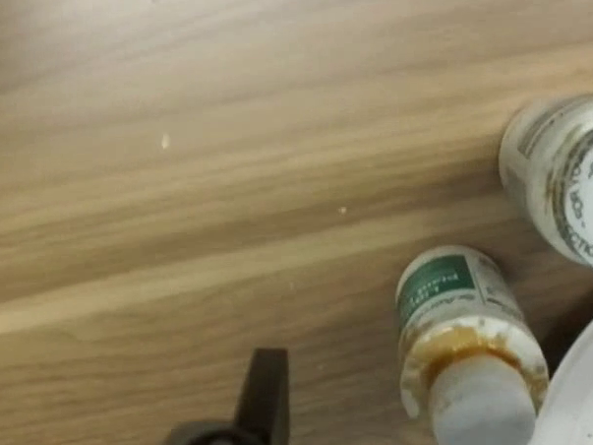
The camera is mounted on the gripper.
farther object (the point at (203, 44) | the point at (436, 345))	The point at (203, 44)
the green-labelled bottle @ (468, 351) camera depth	19 cm
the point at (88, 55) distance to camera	27 cm
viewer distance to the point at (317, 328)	28 cm
